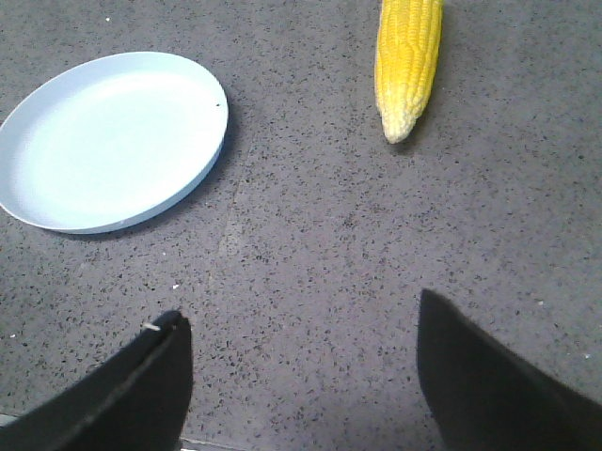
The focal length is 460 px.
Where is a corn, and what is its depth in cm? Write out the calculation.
Pixel: (406, 58)
Edges: (374, 66), (435, 74)
Span in the image = √((435 - 374)² + (74 - 66)²) = 62 px
True span ≈ 4.5 cm
Distance from the camera = focal length · true span / span in the image = 460 · 4.5 / 62 = 33.4 cm
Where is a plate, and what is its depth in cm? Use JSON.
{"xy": [114, 138], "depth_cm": 37.8}
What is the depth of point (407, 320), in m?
0.27
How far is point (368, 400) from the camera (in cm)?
25.0
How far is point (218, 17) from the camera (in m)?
0.47
